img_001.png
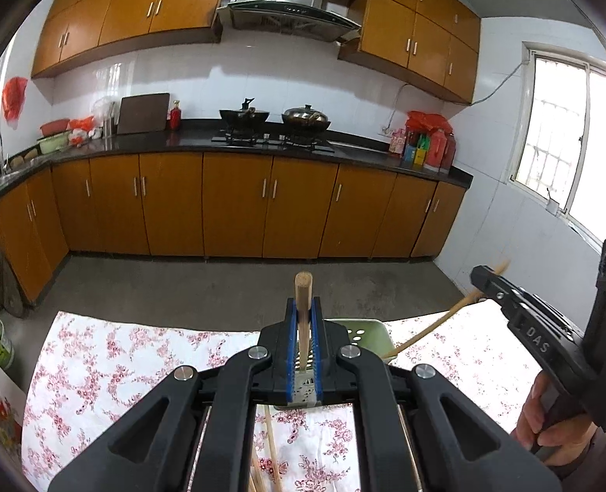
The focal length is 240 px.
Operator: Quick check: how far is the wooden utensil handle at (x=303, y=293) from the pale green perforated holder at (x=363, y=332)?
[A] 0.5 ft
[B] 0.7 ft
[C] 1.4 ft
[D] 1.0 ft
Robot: [B] 0.7 ft
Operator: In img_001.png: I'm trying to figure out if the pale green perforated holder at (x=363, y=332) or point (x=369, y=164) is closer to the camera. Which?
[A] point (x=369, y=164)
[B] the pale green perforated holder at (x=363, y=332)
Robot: [B] the pale green perforated holder at (x=363, y=332)
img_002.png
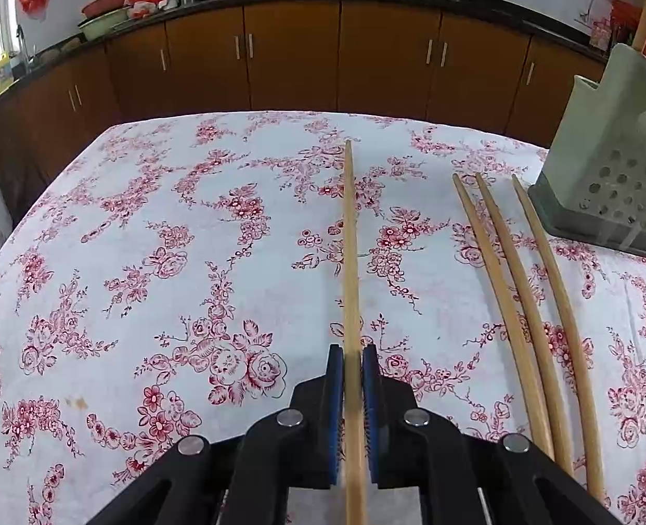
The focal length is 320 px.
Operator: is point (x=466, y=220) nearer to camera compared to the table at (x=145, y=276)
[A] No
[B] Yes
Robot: [A] No
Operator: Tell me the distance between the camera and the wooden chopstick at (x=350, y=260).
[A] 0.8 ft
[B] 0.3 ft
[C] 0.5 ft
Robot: [C] 0.5 ft
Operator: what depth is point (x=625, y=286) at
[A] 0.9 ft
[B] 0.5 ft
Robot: [B] 0.5 ft
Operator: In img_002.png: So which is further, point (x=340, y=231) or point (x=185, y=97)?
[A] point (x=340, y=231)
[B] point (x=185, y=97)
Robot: [B] point (x=185, y=97)
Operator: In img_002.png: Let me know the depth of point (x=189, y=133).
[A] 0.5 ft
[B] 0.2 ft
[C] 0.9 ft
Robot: [C] 0.9 ft
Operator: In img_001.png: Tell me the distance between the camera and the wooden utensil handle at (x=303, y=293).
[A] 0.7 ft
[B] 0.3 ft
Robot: [B] 0.3 ft
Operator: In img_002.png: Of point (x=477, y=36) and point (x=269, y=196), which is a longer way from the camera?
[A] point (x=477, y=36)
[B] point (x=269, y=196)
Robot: [A] point (x=477, y=36)
